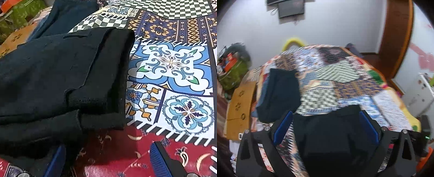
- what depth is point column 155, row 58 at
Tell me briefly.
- It's roughly 0.254 m from the lens.
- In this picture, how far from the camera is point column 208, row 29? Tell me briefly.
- Roughly 0.284 m from the viewpoint.
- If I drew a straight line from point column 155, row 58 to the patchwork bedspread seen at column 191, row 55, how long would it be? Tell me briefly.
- That's roughly 0.065 m.
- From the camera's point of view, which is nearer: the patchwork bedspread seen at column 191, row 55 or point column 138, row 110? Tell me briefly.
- point column 138, row 110
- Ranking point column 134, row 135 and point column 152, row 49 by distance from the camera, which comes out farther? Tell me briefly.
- Point column 152, row 49, I'd say.
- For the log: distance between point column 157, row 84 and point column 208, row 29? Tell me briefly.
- Around 0.202 m, point to point.
